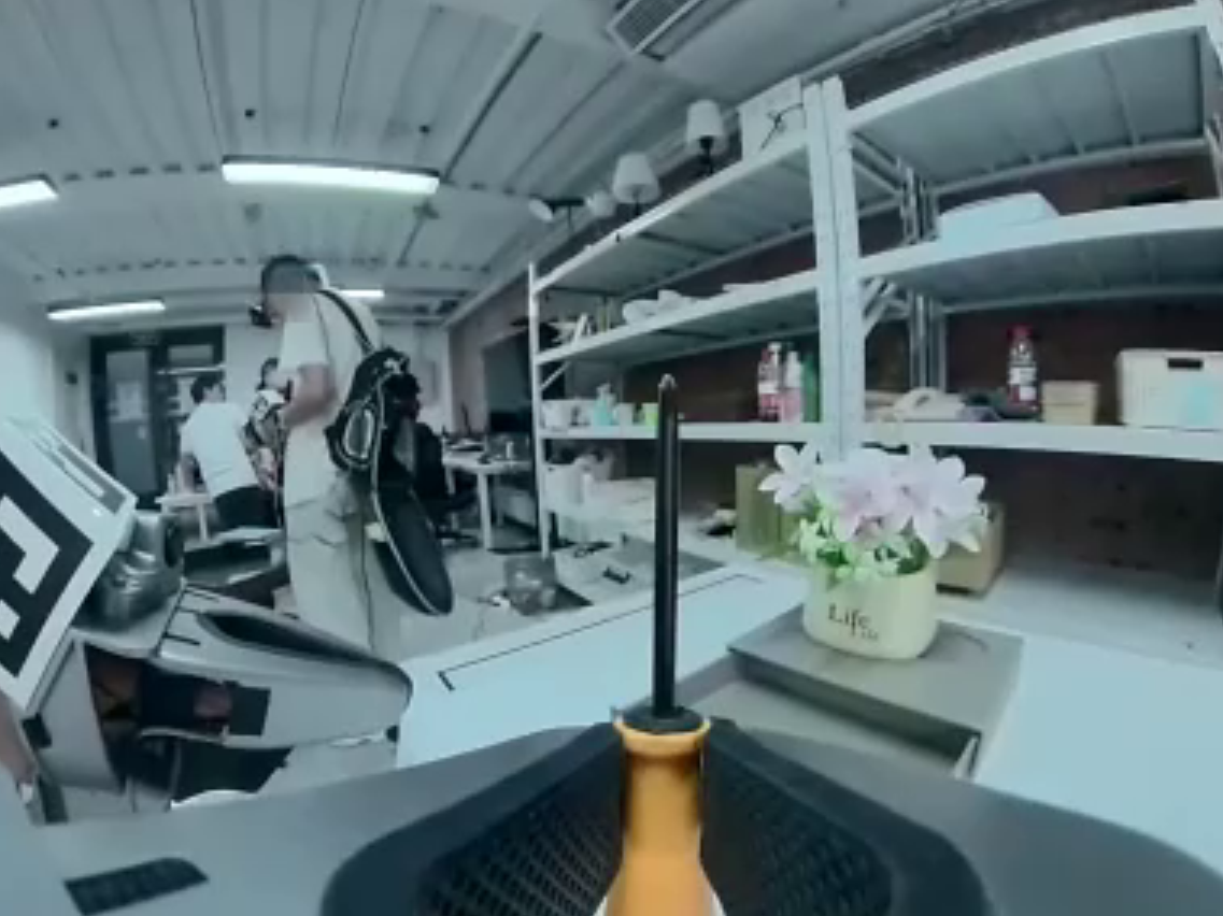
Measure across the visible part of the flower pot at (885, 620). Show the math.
Real span ~ 11.7 cm
Edges: (804, 616), (933, 612)
Span in the image = sqrt((933 - 804)**2 + (616 - 612)**2) = 129 px
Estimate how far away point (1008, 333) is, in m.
1.35
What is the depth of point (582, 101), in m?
2.30
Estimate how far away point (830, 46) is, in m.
1.50
